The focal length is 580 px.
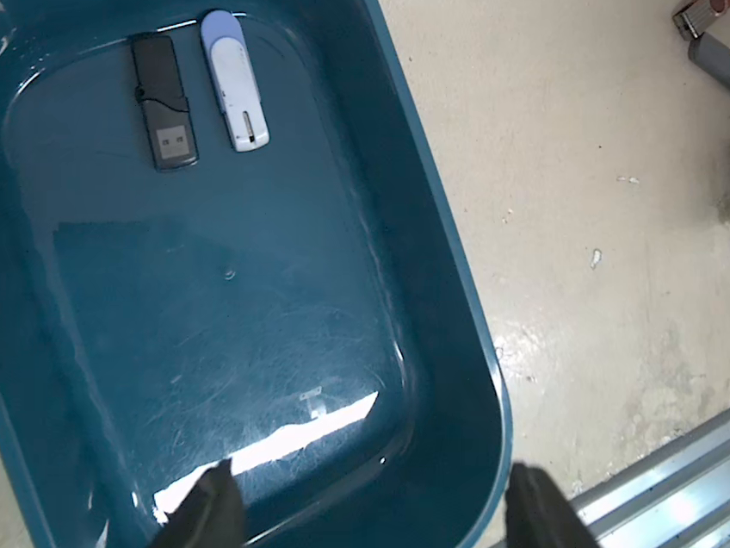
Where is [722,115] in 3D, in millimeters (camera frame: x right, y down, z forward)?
(230, -95, 354)

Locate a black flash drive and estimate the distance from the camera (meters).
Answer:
(166, 100), 0.241 meters

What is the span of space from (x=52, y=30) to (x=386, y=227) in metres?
0.159

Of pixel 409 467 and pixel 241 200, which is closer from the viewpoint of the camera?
pixel 241 200

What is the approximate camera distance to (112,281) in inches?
9.77

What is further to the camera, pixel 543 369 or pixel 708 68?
pixel 708 68

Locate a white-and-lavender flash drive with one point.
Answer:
[236,84]

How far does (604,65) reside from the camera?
1.060 ft

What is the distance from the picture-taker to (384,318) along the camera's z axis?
11.30 inches

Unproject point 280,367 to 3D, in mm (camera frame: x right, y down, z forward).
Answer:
(-38, 37, 273)

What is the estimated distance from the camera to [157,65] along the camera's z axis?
0.785 feet

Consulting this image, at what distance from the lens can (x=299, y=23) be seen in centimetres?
25.7

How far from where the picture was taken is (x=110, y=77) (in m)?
0.241

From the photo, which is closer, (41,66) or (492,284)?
(41,66)

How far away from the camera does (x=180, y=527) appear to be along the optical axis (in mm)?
85

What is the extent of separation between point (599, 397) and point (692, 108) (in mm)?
177

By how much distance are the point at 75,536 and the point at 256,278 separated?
0.107 metres

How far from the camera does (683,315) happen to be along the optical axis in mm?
351

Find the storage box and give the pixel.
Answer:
(205, 309)

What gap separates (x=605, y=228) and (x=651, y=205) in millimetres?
37
